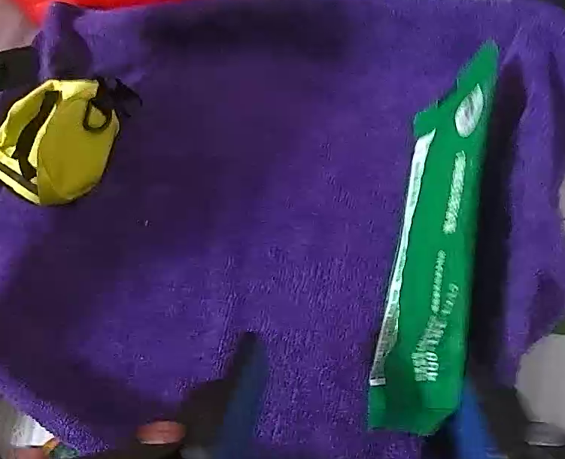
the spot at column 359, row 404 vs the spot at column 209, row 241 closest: the spot at column 359, row 404
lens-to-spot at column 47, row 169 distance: 21.7 centimeters
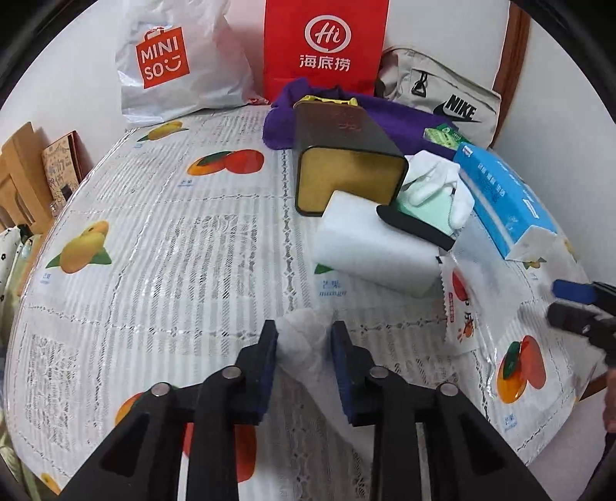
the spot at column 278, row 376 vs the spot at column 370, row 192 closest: the spot at column 278, row 376
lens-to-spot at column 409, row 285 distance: 14.3 centimeters
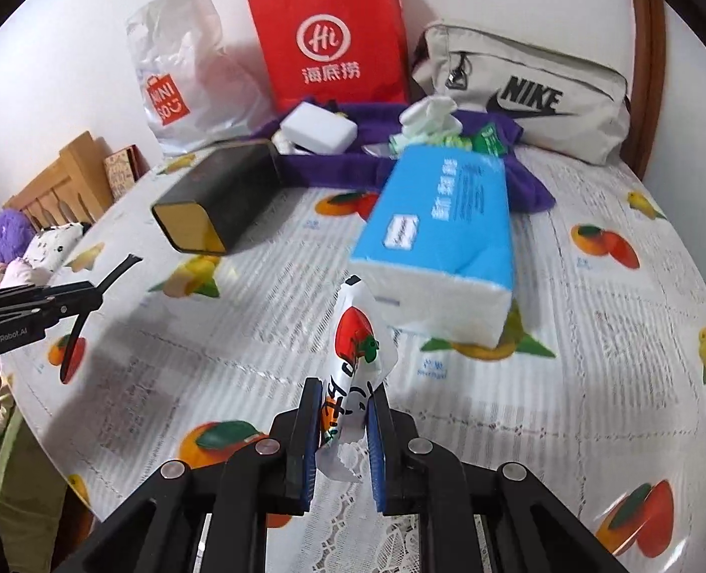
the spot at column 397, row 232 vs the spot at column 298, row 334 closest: the spot at column 397, row 232
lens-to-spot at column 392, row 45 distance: 36.6 centimeters
